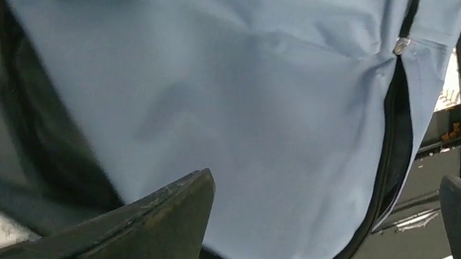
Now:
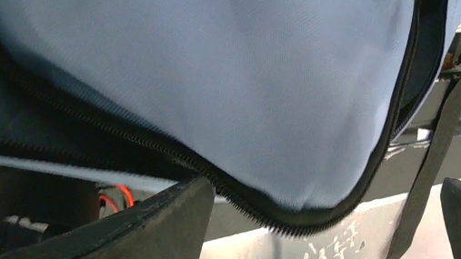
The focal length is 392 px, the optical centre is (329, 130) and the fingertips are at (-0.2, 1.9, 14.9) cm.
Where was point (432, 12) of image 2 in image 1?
[404, 107]
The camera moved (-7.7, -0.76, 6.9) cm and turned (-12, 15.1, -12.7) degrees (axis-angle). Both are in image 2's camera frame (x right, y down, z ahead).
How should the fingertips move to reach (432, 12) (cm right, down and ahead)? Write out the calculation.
Match in image 1: (404, 107)
Lens distortion: small
Without the rotation = (404, 107) rotated by (12, -15.1, 12.7) degrees = (313, 30)
Shift in x = 313 - 432 = -119 px
Pixels from centre = 313 - 329 = -16 px
Depth = (focal length × move right - pixels from centre × move ahead) / shift = (392 × (-7.7) - (-16) × 6.9) / (-119) = (-3018.4 - (-110.4)) / (-119) = -2908 / (-119) = 24.4 cm
Right of the camera = (x - centre x) × depth / focal length = (432 - 329) × 24.4 / 392 = 6.4 cm
Down from the camera = (y - centre y) × depth / focal length = (12 - 130) × 24.4 / 392 = -7.3 cm
Offset = (right, down, depth) - fingertips = (6.4, -7.3, 24.4) - (-0.2, 1.9, 14.9) = (6.6, -9.2, 9.5) cm
Would closing now pinch that exact spot? no
